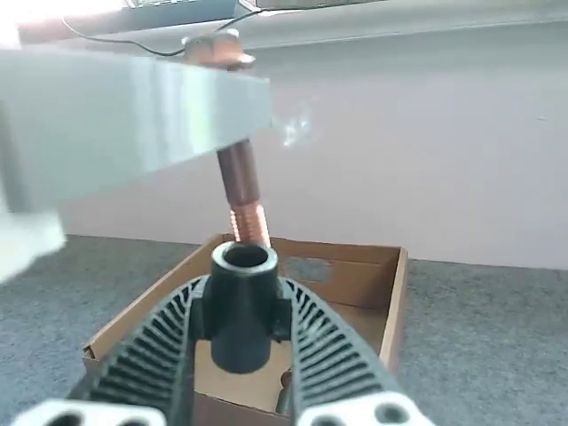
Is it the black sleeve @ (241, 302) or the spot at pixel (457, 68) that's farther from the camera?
the spot at pixel (457, 68)

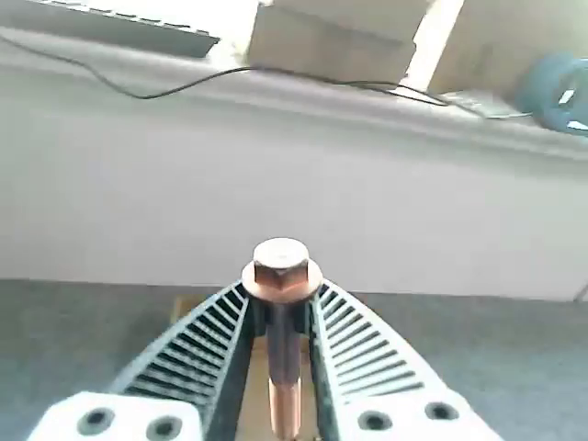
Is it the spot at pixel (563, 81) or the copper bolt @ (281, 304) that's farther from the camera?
the spot at pixel (563, 81)

